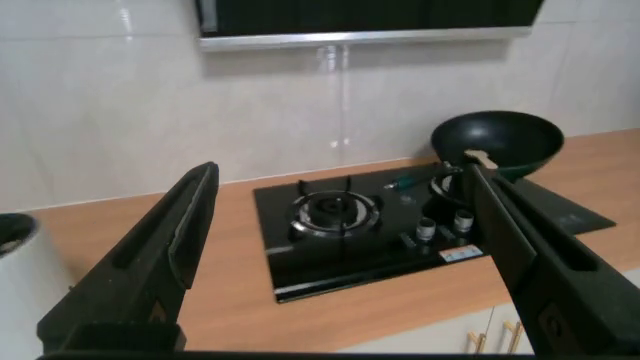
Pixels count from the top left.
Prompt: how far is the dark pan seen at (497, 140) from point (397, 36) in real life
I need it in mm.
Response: 358

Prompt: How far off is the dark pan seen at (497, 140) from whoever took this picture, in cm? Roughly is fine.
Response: 81

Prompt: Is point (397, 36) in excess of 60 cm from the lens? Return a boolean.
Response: True

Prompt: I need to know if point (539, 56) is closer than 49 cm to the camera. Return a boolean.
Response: False

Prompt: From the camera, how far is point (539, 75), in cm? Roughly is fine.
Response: 103

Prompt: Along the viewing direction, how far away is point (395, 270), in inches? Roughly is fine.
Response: 23

